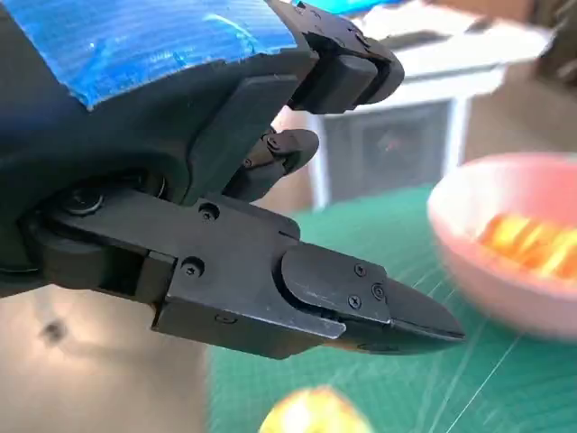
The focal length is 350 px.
> Which object has the greater depth, the surface at (251, 341) or the surface at (504, 358)?
The surface at (504, 358).
> What's the camera's distance to the surface at (200, 253)? Use inches. No need to be exact.
About 3 in.
> Does the surface at (160, 253) fall at a range of less than 5 in from the camera? (yes/no)
Yes.
> What distance separates the surface at (251, 341) from the surface at (446, 395)? Use inches. No need to be exact.
About 10 in.
> is the surface at (446, 395) closer than 20 in to the camera
(yes/no)
Yes.
> Distance of the surface at (371, 209) from the lens? Use inches. No need to be exact.
About 19 in.
> What's the distance between the surface at (200, 253) and the surface at (127, 126)? Use inches. No need to be exact.
About 1 in.
> How much distance separates the camera from the surface at (127, 126)? Use inches. No need to be exact.
About 2 in.
